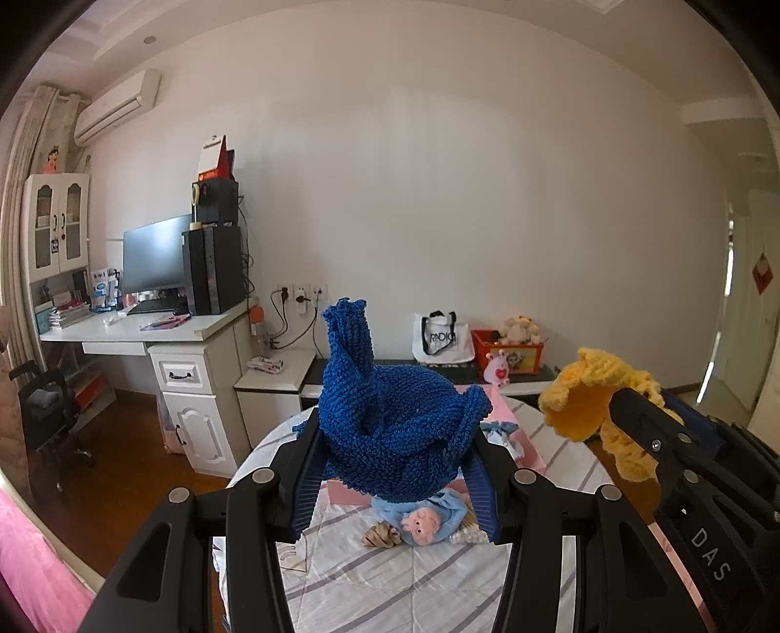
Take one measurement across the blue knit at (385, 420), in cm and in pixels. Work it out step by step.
Actual span ≈ 6.0 cm
Opposite edges: (323, 374), (457, 473)
Span in pixels = √((457 − 323)² + (473 − 374)²) = 167 px
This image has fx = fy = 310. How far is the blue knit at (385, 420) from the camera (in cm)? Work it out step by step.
Depth = focal length × actual span / span in pixels = 310 × 6.0 / 167 = 11.1 cm
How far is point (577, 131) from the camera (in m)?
1.421
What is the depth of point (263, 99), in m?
1.245
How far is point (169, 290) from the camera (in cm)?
148.6
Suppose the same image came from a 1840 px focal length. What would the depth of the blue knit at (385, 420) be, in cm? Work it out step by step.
Depth = focal length × actual span / span in pixels = 1840 × 6.0 / 167 = 66.1 cm
